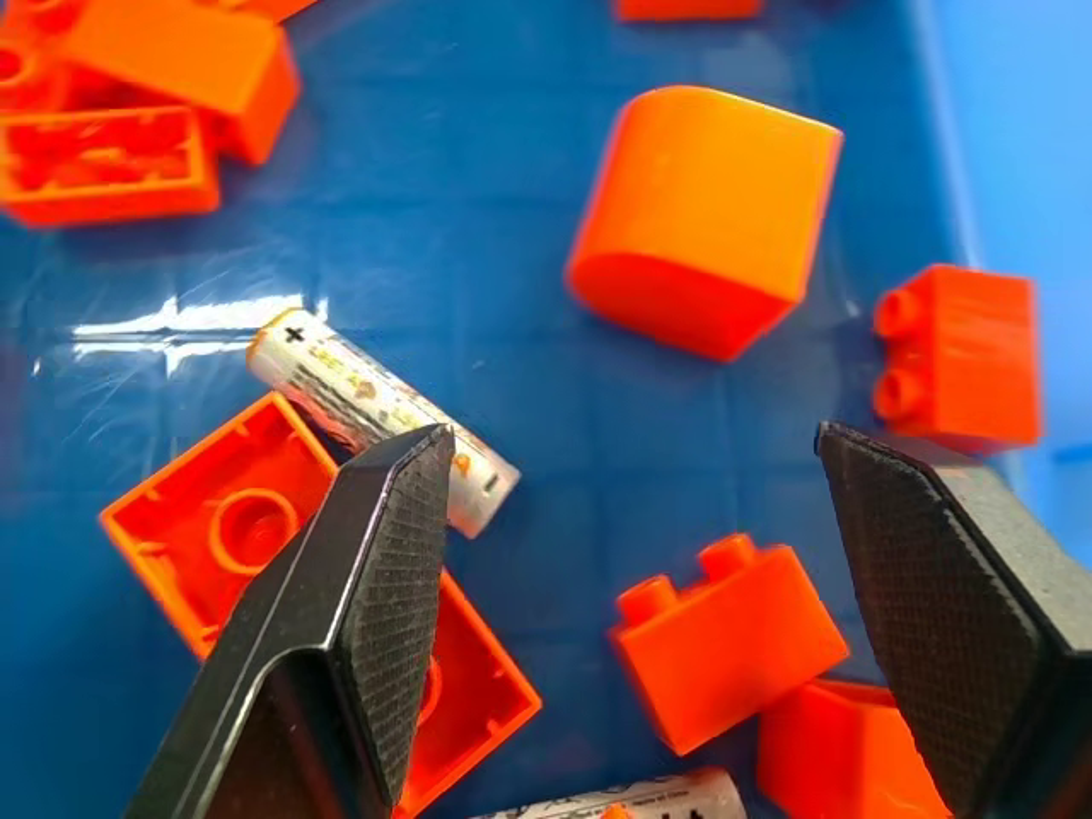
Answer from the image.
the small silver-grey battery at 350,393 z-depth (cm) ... 11.2
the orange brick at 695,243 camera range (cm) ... 10.1
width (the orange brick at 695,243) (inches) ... 1.5
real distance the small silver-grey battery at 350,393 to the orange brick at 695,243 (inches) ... 2.4
